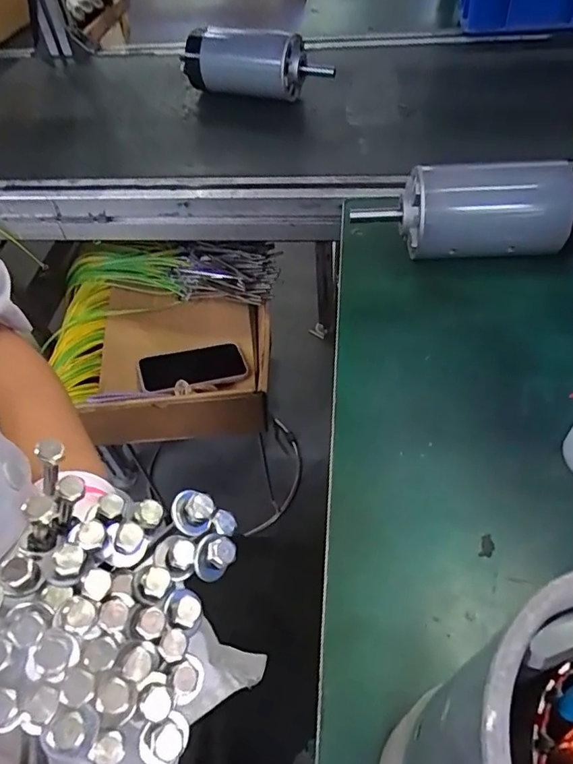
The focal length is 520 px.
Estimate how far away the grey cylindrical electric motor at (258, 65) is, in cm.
78.5
